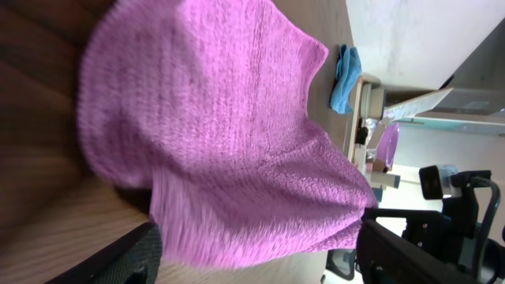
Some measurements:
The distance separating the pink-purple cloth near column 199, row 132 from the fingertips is 8 cm.
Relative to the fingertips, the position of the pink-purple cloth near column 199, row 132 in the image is higher.
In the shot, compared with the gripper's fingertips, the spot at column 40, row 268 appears lower.
